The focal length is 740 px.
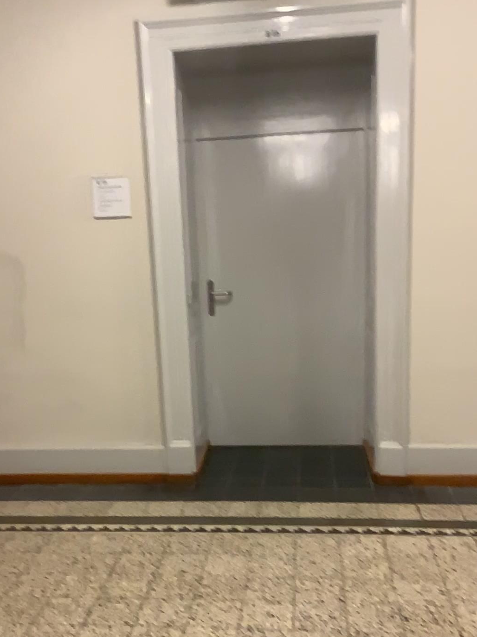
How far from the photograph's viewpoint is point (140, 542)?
11.4 feet

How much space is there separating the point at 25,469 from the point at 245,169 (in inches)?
88.6

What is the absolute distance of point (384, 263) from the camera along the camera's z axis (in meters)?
3.96

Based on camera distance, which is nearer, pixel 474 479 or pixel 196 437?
pixel 474 479

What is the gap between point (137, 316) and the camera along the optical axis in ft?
13.7

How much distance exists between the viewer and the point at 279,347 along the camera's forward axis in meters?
4.77

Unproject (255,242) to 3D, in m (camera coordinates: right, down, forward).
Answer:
(0.11, -0.47, 4.69)

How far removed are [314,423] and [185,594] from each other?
6.73ft

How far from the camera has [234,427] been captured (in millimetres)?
4888

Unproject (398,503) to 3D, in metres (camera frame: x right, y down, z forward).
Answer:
(0.83, 0.96, 3.83)

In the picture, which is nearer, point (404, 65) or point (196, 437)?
point (404, 65)

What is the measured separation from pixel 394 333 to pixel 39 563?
2.14m

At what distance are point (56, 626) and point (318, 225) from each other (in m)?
2.84

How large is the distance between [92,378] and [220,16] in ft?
6.76

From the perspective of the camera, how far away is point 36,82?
4034mm

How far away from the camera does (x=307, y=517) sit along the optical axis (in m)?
3.68

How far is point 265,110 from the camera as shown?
4.54m

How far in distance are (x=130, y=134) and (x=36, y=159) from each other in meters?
0.54

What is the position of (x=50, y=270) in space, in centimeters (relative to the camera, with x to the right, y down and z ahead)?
(-107, -27, 417)

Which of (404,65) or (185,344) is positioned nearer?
(404,65)

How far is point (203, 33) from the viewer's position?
386cm
